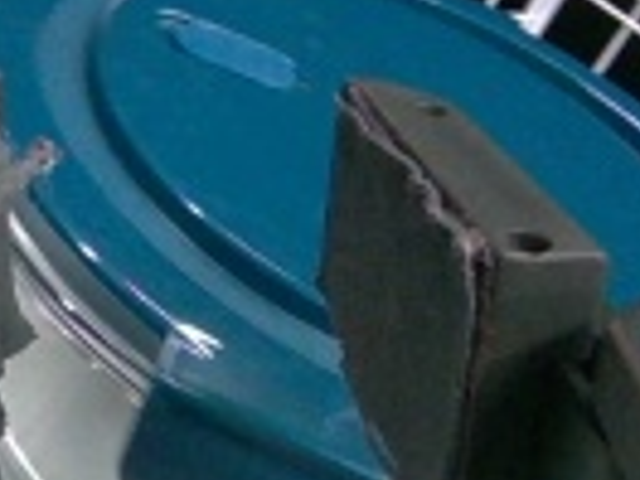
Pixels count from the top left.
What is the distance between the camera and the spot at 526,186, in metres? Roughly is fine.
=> 0.09
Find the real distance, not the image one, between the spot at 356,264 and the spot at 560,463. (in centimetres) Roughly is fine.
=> 3
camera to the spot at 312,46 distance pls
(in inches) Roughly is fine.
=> 8
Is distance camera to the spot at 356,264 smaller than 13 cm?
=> Yes
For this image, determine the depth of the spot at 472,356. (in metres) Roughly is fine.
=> 0.08
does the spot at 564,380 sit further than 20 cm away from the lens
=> No
